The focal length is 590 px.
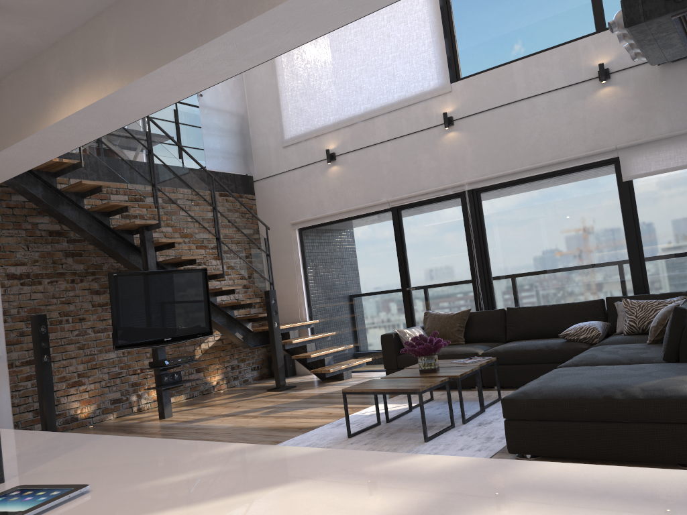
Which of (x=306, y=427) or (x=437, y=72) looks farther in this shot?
(x=437, y=72)

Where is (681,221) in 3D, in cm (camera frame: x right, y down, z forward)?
(321, -43, 563)

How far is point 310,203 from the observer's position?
8.15m

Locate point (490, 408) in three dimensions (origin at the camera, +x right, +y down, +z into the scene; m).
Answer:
(1.15, 1.10, 4.64)

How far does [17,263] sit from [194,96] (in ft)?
15.3

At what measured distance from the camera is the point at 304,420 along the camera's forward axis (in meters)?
5.12

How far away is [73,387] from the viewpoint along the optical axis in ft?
20.3

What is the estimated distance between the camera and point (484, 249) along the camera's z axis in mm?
6778

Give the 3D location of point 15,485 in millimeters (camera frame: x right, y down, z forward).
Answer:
(-674, 451, 1224)

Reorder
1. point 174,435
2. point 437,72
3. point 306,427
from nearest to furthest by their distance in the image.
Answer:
point 306,427 → point 174,435 → point 437,72

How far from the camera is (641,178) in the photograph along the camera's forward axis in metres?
5.83

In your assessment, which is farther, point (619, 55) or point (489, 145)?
point (489, 145)

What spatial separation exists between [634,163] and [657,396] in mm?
3587

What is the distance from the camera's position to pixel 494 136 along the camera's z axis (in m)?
6.60

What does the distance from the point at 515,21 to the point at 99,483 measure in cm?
660

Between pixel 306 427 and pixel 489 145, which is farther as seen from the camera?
pixel 489 145

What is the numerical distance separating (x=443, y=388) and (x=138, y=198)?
4198 mm

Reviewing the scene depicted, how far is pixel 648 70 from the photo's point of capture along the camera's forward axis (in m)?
5.68

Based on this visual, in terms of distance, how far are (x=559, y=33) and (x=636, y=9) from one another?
2665 millimetres

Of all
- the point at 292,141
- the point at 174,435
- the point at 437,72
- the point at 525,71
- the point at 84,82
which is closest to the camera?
the point at 84,82

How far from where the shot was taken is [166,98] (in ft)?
10.8

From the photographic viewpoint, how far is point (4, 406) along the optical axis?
5.63m

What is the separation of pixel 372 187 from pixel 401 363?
255cm
